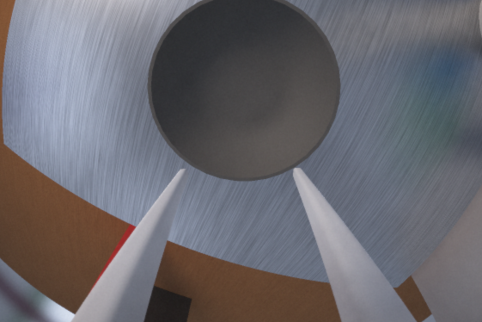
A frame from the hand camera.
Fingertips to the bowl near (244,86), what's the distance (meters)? The fingertips are 0.076 m from the bowl near (244,86).
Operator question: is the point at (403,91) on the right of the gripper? yes
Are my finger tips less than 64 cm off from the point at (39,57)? yes
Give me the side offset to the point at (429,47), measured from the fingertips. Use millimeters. Roughly 188 mm to the right for the point at (429,47).
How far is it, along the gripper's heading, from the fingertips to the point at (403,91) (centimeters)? 6.1 cm ahead.
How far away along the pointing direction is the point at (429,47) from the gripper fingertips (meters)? Looks like 0.060 m.
